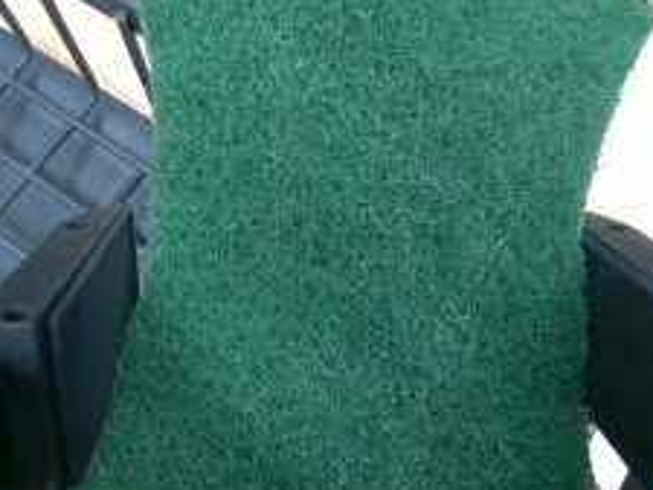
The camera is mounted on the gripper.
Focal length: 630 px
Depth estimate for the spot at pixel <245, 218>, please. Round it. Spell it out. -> Eight centimetres.
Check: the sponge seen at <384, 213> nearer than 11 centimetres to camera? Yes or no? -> Yes.
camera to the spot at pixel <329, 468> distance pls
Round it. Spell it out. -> Eight centimetres.
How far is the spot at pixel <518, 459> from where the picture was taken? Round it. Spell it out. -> Eight centimetres.
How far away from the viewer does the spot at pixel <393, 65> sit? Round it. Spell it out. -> Seven centimetres.
